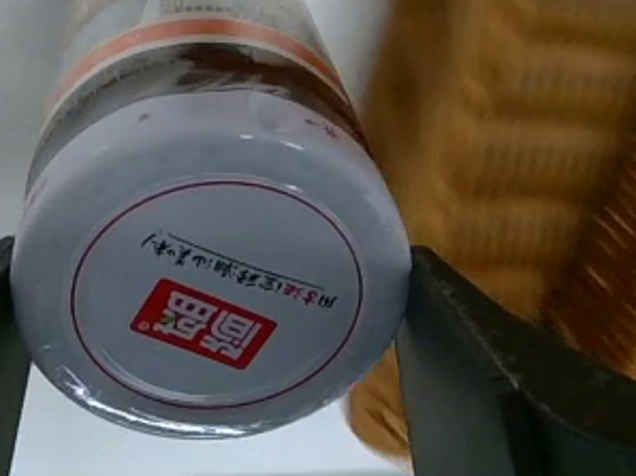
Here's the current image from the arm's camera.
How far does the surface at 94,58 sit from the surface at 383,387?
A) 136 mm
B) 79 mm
B

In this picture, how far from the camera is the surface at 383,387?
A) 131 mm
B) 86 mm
B

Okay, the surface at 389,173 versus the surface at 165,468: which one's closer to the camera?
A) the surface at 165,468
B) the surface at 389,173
B

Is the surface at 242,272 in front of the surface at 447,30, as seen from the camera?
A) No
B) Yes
B

